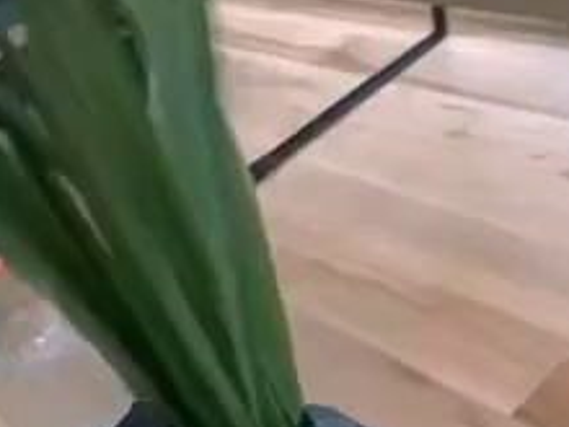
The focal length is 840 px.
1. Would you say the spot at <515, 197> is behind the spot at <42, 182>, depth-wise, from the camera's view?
Yes.
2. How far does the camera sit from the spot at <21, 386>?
It's 39.0 cm away.
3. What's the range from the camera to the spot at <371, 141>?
Approximately 48.9 cm.
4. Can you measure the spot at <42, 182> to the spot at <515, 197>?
I get 35.4 cm.
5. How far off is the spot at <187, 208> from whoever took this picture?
Estimated at 9.5 cm.
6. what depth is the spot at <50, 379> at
It's roughly 38.8 cm from the lens.
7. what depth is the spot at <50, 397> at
37.9 cm.
